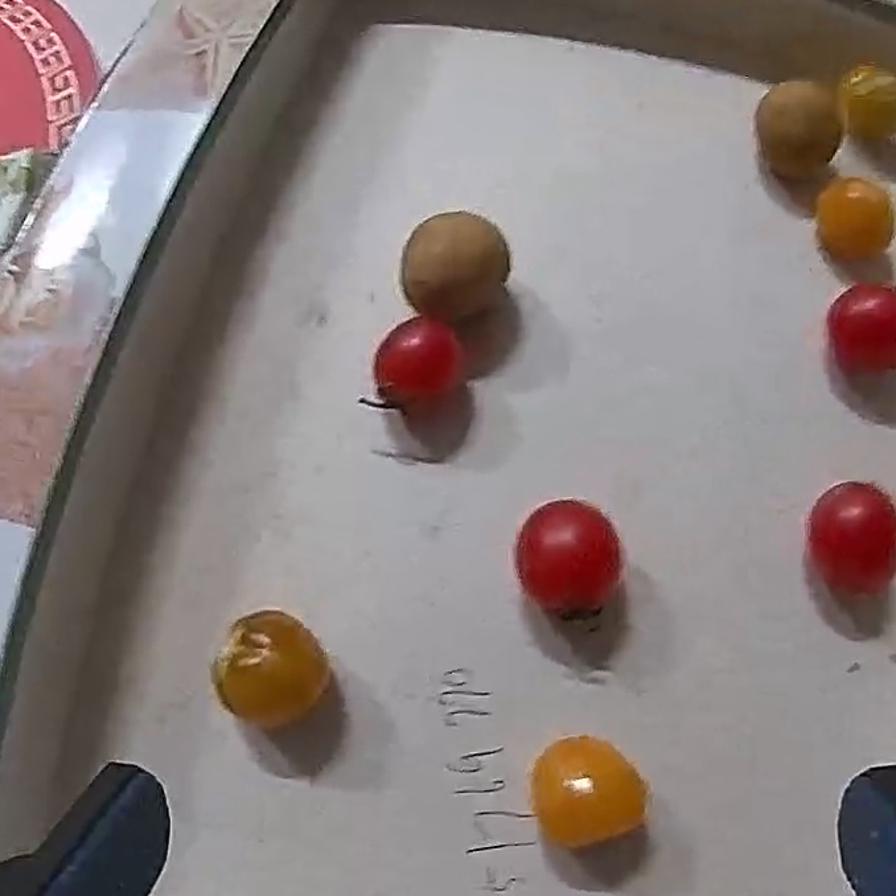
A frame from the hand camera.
The side of the image the small fruit located at <586, 788> must move toward to reach the yellow cherry tomato located at <858, 221> is the right.
Toward the yellow cherry tomato located at <858, 221>, the small fruit located at <586, 788> must move in the image in this vertical direction: up.
